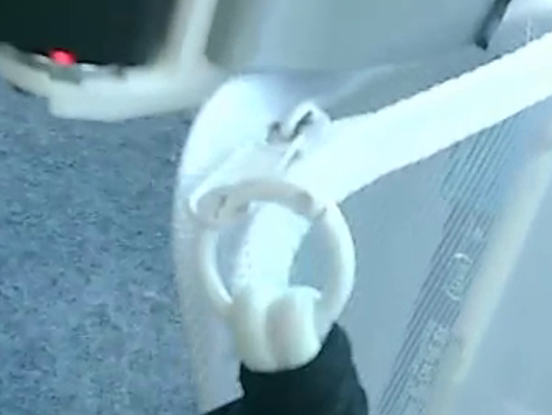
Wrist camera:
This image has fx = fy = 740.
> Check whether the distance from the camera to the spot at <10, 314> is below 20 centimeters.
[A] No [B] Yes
A
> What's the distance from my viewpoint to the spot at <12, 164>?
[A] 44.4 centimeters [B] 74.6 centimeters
A
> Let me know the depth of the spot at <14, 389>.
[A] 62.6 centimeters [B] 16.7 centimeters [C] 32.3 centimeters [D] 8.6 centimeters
C
